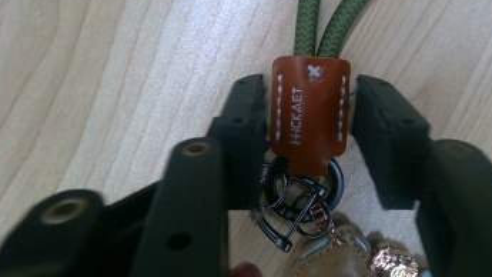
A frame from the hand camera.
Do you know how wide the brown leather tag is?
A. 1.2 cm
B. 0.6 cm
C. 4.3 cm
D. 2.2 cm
D
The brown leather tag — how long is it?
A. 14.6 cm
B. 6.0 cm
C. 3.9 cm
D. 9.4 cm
C
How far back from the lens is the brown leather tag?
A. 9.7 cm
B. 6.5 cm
A
